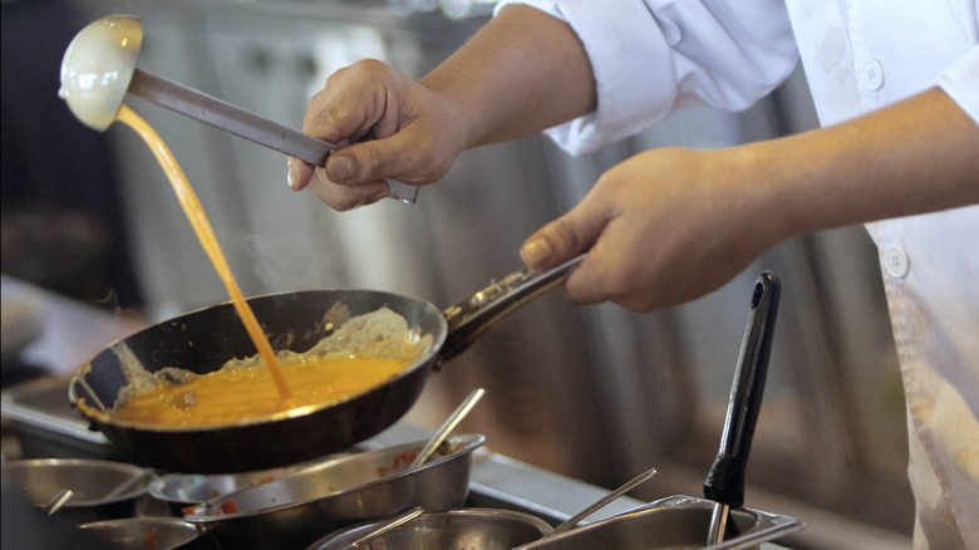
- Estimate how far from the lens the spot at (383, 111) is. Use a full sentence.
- The distance between the lens and the spot at (383, 111) is 118.4 cm.
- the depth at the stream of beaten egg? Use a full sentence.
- From the lens, the stream of beaten egg is about 113.9 cm away.
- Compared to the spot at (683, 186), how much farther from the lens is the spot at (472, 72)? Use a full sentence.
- Compared with the spot at (683, 186), the spot at (472, 72) is farther from the lens by 24.4 cm.
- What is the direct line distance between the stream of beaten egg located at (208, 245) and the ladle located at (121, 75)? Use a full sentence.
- As the crow flies, the stream of beaten egg located at (208, 245) to the ladle located at (121, 75) is 15.3 cm.
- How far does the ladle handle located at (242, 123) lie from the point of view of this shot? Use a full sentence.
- The camera depth at the ladle handle located at (242, 123) is 106.8 cm.
